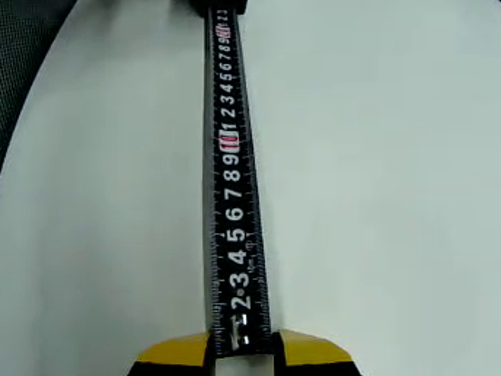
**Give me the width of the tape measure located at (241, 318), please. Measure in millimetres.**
23 mm

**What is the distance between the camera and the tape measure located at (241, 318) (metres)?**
0.117 m

